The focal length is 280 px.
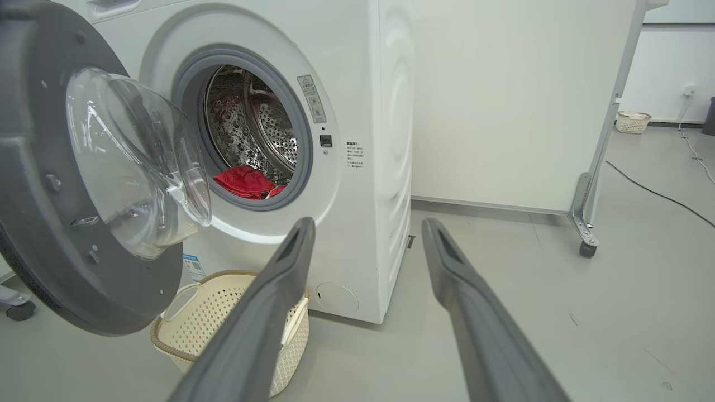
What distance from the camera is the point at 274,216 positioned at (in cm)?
60.5

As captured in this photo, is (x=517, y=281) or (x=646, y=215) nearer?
(x=517, y=281)

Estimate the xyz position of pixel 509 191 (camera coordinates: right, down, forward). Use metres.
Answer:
(0.562, -0.105, 0.987)

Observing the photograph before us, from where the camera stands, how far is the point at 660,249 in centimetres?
85.9

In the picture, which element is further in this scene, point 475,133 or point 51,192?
point 475,133

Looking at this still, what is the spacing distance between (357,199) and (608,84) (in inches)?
32.68

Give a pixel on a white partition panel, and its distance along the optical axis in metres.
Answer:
(503,100), 0.847 metres

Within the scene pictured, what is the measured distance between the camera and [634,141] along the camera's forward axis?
6.312 feet

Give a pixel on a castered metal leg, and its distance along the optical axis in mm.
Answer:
(583,223), 919 mm

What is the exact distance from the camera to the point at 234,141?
66.9cm

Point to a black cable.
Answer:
[652, 191]

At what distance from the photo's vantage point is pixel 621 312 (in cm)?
65.4

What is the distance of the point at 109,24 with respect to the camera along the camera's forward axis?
496 millimetres

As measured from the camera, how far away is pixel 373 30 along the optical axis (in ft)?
1.208

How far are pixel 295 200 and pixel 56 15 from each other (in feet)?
1.307

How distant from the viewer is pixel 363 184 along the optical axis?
480 mm

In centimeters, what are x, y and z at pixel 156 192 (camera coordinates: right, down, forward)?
(-26.0, -3.7, 35.4)

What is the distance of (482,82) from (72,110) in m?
0.947

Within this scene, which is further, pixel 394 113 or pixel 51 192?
pixel 394 113

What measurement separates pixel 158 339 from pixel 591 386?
0.829 meters
